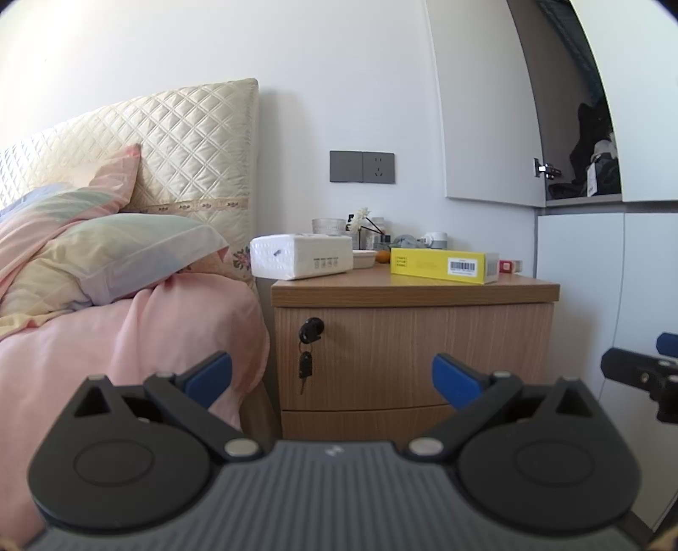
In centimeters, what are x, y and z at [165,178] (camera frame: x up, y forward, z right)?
(23.7, 61.5, -39.2)

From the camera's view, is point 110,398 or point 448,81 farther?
point 448,81

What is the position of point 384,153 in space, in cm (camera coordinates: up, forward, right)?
(33.8, 77.7, 12.6)

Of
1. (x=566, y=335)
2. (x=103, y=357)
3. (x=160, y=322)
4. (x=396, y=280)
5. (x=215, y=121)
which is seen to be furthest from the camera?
(x=566, y=335)

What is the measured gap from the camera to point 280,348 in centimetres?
37.3

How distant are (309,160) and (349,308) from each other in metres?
0.536

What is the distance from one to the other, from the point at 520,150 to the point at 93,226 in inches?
40.56

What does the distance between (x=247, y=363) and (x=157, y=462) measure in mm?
441

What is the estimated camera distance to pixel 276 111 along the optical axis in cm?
74.3

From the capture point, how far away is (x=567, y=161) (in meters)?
0.770

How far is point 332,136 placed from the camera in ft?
2.506

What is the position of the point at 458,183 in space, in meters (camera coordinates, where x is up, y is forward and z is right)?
(0.266, 0.779, 0.332)

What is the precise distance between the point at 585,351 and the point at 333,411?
67.6 cm

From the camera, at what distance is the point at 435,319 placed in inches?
14.76

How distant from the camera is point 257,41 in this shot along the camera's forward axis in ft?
2.297

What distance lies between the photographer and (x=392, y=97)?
75.3 centimetres

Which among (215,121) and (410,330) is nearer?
(410,330)

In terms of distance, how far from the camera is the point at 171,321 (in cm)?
31.0

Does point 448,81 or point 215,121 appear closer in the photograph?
point 215,121

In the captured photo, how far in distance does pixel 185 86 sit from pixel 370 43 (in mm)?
553

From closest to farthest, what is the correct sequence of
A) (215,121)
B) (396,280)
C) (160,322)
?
(160,322) < (396,280) < (215,121)

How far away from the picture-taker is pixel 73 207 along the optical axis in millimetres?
356

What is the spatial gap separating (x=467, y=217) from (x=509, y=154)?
0.245 metres
